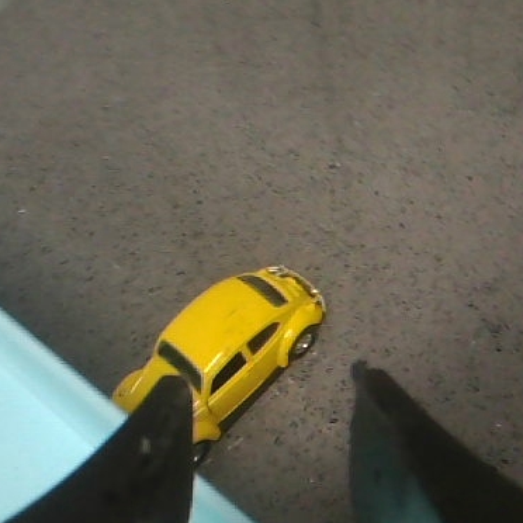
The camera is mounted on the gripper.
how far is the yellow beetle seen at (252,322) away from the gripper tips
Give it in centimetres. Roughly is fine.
17 cm

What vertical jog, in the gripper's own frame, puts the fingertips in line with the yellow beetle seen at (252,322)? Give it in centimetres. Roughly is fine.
6 cm down

